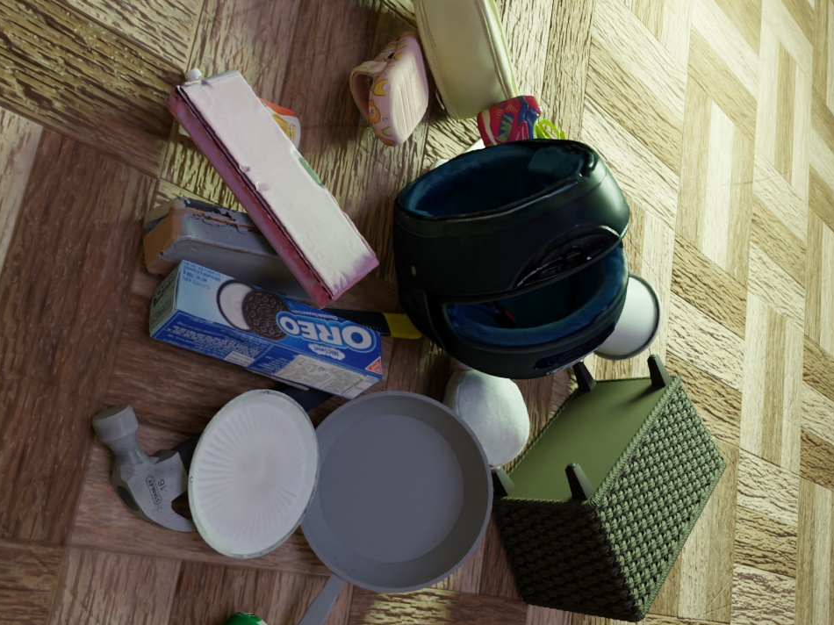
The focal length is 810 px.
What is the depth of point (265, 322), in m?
0.733
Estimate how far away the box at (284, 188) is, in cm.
73.8
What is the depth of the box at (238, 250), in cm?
76.9
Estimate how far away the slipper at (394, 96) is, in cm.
90.9
